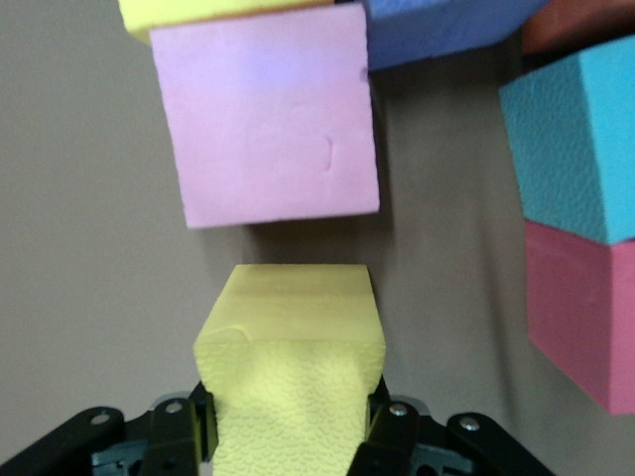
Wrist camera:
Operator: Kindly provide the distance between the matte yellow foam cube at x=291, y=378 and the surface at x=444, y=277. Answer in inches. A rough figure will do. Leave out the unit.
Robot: 4
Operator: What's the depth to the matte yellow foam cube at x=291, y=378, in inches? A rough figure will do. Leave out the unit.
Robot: 5
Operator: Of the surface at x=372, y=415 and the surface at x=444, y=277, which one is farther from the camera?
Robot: surface at x=444, y=277
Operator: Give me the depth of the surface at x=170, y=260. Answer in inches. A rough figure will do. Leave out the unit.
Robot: 7
